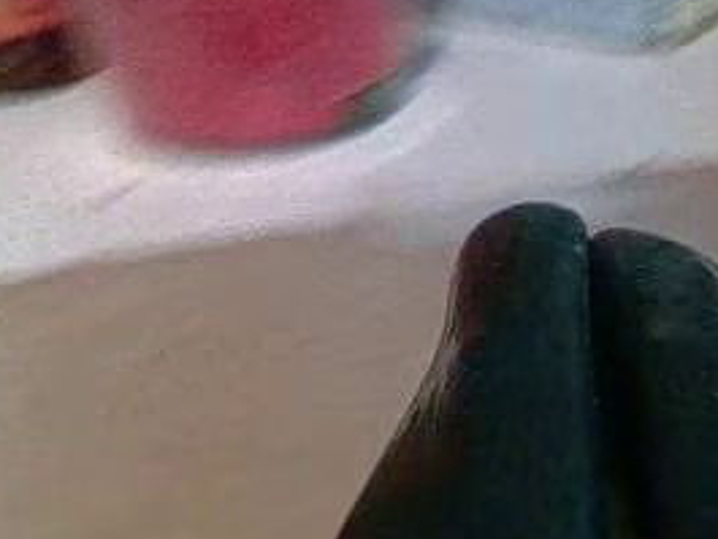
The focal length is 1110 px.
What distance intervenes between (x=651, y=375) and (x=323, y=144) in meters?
0.30

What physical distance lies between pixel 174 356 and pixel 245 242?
0.06 m

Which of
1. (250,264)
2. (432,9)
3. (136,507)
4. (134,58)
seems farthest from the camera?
(432,9)

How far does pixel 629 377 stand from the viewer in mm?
73

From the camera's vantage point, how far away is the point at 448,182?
13.04 inches

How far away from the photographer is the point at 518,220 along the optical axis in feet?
0.32

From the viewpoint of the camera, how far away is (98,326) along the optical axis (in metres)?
0.28

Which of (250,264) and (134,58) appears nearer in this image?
(250,264)

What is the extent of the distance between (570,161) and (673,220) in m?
0.05

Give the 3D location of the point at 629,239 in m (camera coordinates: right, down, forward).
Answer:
(0.024, -0.003, 0.095)

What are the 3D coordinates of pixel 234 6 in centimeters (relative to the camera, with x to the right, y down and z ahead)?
(-3.7, -8.0, 33.6)

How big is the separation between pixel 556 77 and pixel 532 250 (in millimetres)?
325

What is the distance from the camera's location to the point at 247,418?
9.46 inches

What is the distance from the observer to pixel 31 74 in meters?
0.43

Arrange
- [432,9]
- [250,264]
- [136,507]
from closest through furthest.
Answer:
[136,507], [250,264], [432,9]

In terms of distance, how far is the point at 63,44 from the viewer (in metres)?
0.43

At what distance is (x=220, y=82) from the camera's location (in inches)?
13.81

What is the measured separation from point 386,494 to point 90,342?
21.7 cm

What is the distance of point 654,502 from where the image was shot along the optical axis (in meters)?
0.06

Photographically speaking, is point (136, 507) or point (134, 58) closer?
point (136, 507)

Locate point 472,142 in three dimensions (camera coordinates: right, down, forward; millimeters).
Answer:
(38, -42, 356)

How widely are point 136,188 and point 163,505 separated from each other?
153 mm
